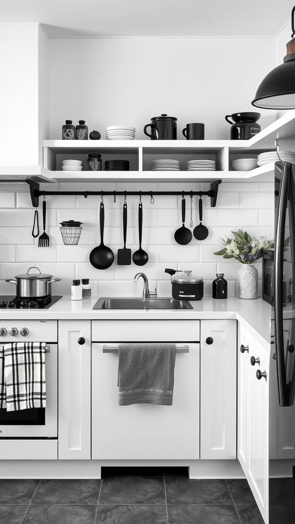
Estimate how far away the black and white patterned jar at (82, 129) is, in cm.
283.8
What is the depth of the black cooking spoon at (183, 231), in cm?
309.6
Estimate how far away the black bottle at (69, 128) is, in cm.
283.6
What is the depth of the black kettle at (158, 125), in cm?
280.7
